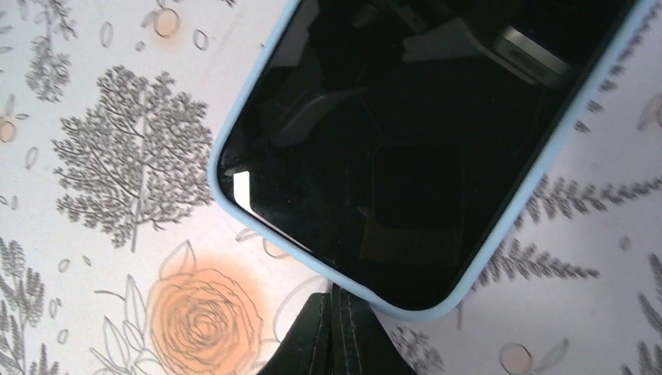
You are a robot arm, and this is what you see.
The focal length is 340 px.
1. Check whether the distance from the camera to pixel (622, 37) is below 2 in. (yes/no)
no
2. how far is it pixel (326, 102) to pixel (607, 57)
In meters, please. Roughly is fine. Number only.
0.07
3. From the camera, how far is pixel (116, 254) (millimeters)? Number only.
112
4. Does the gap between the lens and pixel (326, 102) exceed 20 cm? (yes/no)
no
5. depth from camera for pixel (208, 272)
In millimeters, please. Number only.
105
